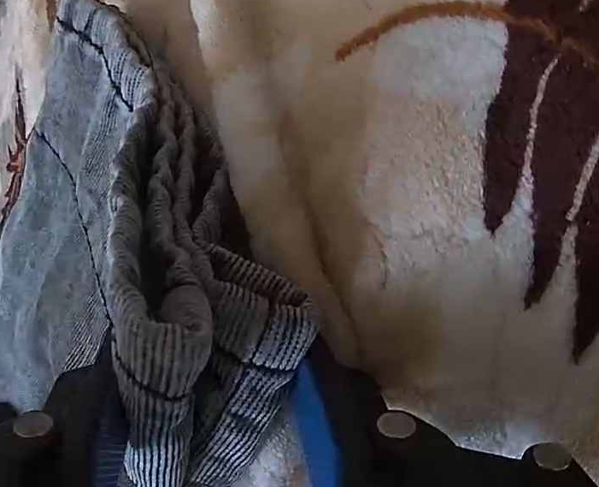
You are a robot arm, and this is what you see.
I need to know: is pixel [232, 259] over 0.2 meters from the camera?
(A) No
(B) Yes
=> A
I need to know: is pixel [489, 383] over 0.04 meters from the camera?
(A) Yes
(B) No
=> A
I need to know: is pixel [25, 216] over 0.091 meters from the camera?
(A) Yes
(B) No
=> A
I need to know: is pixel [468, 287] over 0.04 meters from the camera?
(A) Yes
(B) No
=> A
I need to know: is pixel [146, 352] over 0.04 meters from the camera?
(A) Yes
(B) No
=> A
